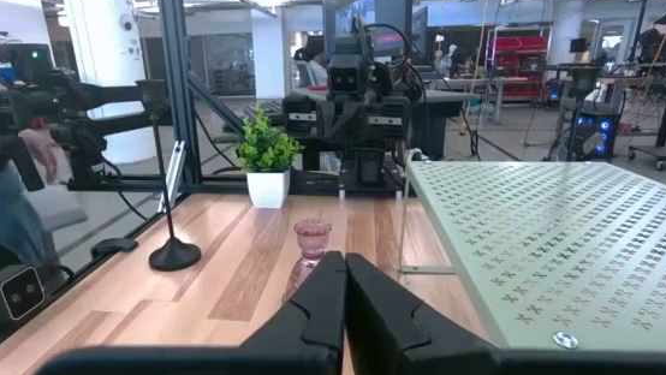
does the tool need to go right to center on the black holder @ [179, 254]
no
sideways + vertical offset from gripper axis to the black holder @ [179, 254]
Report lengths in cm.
left: 17.6 centimetres / down: 18.5 centimetres
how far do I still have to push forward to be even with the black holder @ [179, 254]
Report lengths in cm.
~35.5 centimetres
